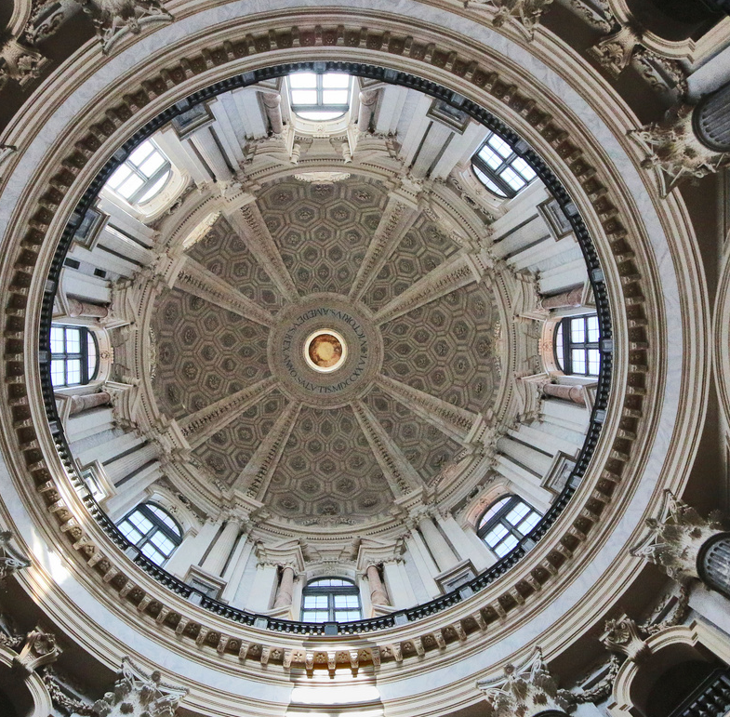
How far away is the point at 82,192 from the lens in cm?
1677

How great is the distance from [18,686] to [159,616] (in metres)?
3.61

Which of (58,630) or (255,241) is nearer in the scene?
(58,630)

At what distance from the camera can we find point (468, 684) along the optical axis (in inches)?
667

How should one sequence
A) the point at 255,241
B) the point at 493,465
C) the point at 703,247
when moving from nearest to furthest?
the point at 703,247 → the point at 493,465 → the point at 255,241

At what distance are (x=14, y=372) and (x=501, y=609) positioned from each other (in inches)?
518

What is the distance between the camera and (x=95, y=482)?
21938mm

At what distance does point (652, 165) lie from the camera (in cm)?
1486

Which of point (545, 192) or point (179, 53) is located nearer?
point (179, 53)

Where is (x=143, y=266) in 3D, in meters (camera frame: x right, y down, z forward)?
(-8.39, -3.49, 26.82)

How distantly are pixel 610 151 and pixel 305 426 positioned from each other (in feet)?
74.4

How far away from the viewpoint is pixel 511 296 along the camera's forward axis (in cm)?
2792

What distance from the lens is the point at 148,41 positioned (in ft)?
49.9

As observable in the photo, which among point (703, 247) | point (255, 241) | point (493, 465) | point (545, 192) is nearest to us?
point (703, 247)

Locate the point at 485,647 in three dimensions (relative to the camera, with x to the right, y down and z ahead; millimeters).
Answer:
(2905, 6991, 17811)

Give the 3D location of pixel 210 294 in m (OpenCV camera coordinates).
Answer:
(-7.25, -3.02, 33.42)

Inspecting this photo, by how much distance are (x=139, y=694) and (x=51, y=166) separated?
39.1 feet

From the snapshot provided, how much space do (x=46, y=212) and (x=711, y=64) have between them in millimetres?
14286

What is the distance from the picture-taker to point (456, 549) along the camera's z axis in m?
25.4

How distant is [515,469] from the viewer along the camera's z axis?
26.4 meters

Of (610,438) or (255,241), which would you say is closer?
(610,438)

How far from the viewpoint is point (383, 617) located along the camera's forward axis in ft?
63.8

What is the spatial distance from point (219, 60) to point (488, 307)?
17.2m
